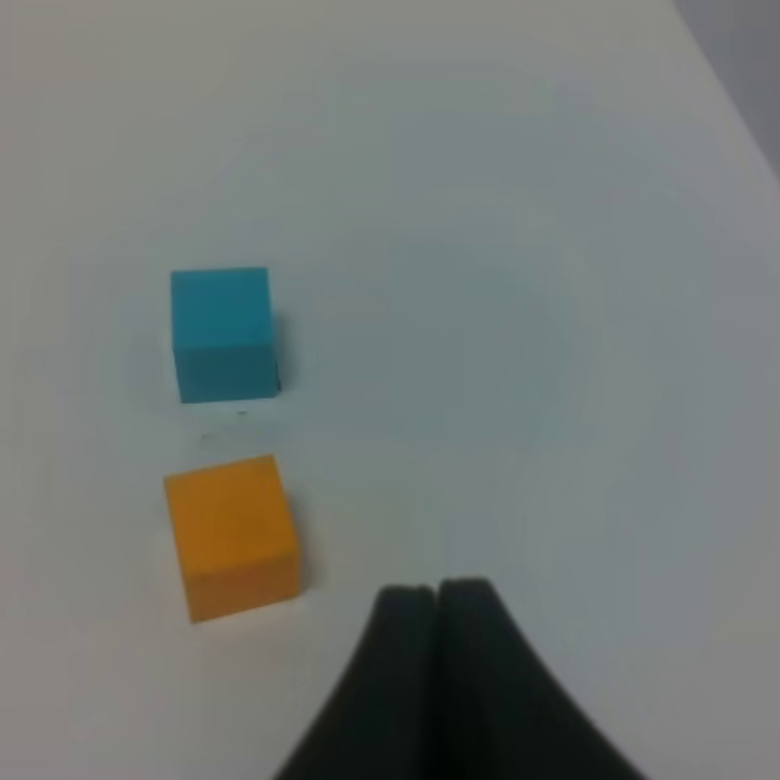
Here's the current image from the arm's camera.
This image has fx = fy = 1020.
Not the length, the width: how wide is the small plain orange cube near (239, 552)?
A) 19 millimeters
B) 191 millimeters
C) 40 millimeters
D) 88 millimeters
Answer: C
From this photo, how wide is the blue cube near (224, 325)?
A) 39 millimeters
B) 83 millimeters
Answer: A
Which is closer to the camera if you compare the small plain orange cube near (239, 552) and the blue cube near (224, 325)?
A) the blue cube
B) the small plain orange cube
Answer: B
